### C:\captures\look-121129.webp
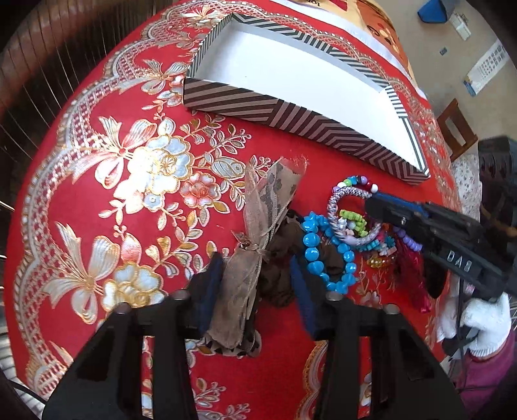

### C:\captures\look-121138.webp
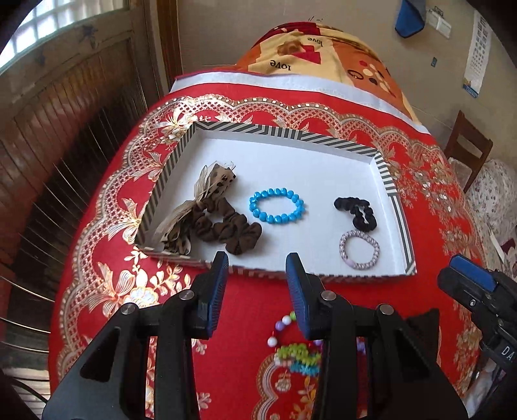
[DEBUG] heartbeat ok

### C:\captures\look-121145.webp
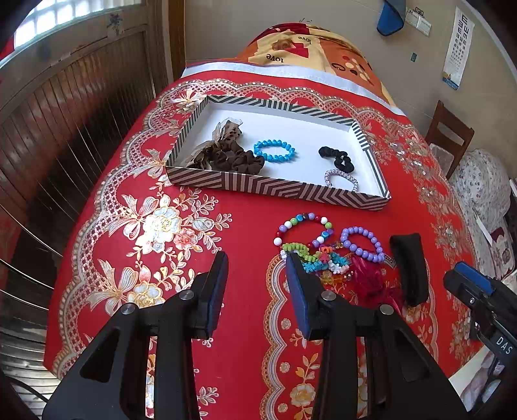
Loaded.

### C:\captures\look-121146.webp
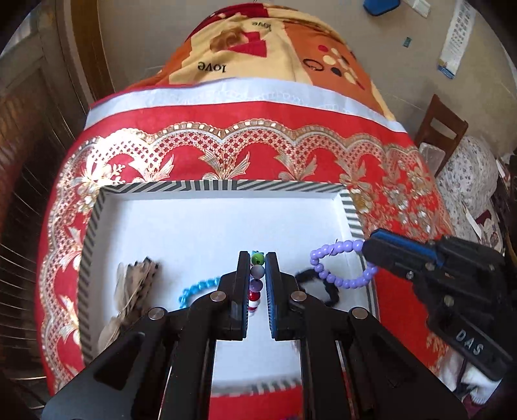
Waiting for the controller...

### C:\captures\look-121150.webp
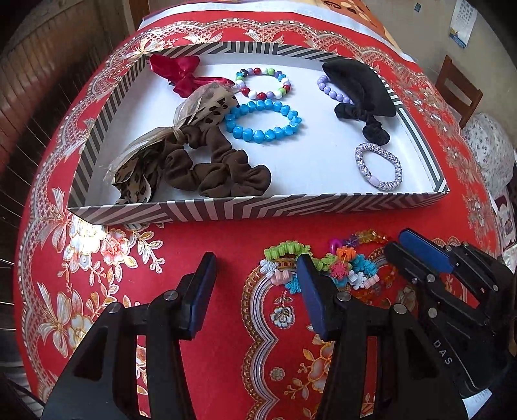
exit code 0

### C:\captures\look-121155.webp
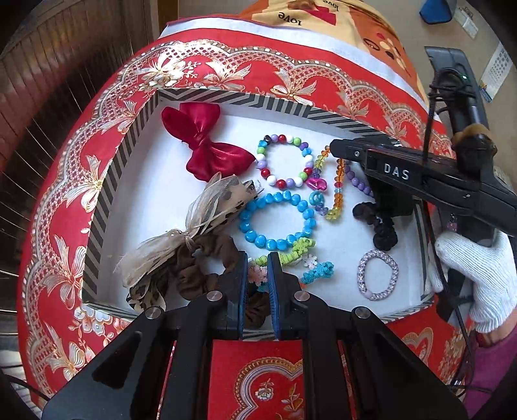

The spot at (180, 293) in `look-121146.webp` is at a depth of 19.3 cm.
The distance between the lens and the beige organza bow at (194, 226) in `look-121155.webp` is 13.7 cm.
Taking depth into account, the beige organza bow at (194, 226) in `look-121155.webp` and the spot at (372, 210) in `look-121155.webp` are 17.6 cm apart.
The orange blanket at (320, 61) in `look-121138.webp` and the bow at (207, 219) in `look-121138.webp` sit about 48.3 cm from each other.
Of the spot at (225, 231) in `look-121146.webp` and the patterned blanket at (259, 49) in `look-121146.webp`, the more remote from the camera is the patterned blanket at (259, 49) in `look-121146.webp`.
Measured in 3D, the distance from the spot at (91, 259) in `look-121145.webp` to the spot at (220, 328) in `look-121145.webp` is 19.0 cm.
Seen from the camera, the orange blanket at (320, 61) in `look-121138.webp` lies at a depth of 38.6 cm.
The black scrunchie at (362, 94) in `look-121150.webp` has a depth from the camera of 17.5 cm.
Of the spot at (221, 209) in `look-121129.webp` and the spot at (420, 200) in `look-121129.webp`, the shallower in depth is the spot at (221, 209) in `look-121129.webp`.
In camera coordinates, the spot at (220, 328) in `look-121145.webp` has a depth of 17.8 cm.
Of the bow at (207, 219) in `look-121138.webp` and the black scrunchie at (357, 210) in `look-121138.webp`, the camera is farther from the black scrunchie.
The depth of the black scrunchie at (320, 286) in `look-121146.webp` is 21.6 cm.
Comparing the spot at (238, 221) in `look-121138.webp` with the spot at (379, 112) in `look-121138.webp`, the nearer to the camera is the spot at (238, 221) in `look-121138.webp`.
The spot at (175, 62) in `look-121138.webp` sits 55.1 cm from the camera.
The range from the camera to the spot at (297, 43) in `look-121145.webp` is 51.3 cm.
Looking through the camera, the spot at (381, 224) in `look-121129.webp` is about 15.6 cm away.
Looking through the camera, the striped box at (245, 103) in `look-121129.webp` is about 14.9 cm away.
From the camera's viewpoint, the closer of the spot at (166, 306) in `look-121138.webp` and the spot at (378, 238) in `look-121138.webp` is the spot at (166, 306) in `look-121138.webp`.
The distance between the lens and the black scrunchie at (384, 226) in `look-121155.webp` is 18.3 cm.
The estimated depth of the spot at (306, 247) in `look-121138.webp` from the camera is 22.9 cm.
